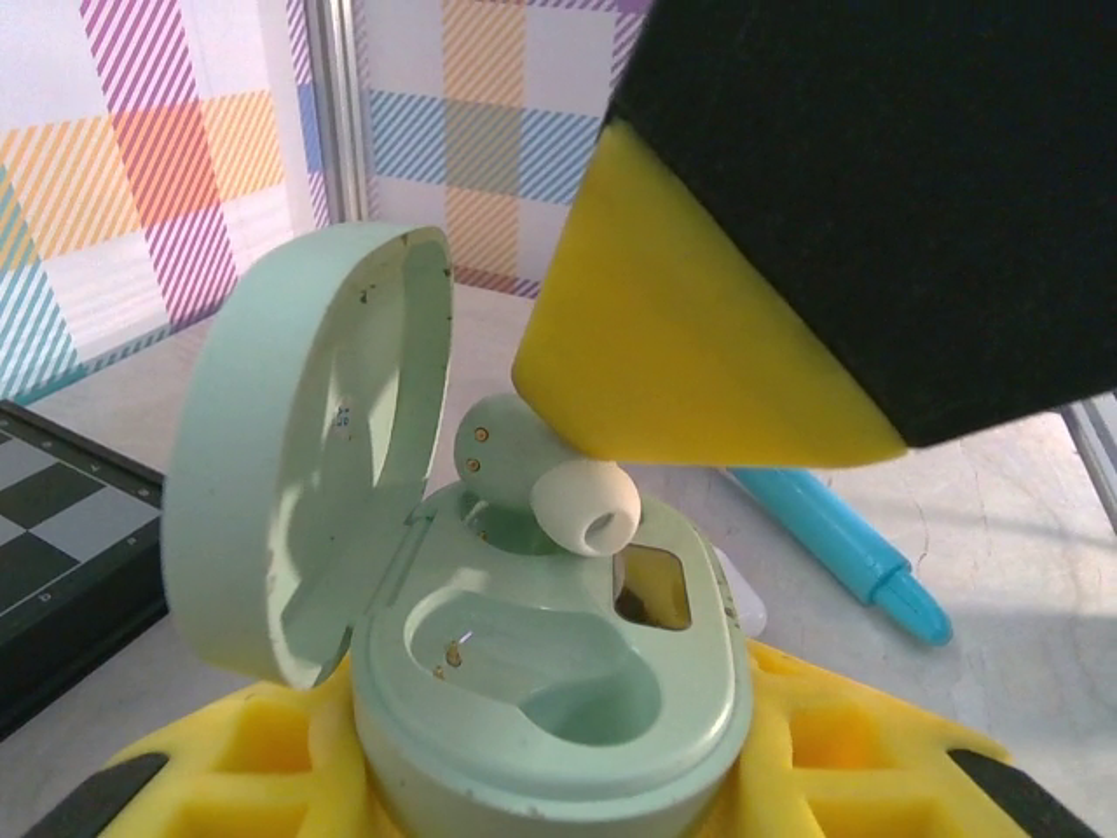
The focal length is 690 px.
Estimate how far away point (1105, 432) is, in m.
0.53
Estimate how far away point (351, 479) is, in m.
0.08
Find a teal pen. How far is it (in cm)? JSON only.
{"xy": [875, 571], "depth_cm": 35.1}
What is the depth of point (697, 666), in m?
0.07
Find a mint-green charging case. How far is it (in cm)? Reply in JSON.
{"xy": [576, 723], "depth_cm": 6.6}
